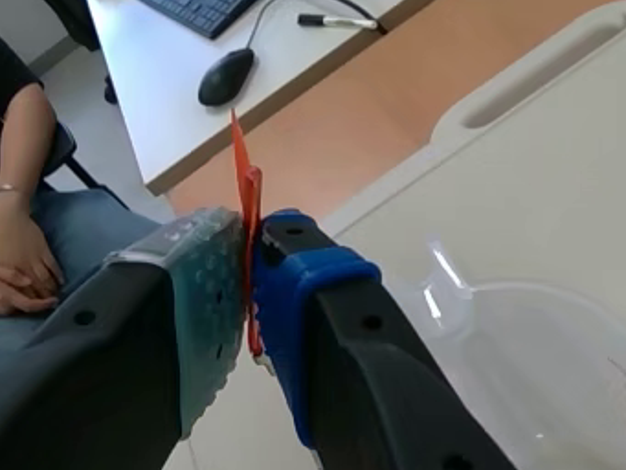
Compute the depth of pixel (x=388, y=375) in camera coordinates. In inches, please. 3.1 inches
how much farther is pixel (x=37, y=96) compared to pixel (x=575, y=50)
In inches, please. 32.9 inches
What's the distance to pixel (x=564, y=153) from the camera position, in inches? 13.2 inches
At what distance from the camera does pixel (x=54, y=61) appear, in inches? 125.9 inches
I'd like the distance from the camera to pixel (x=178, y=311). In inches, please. 4.1 inches
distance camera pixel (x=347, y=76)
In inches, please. 33.4 inches
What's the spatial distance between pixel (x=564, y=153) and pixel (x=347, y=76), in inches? 21.2 inches
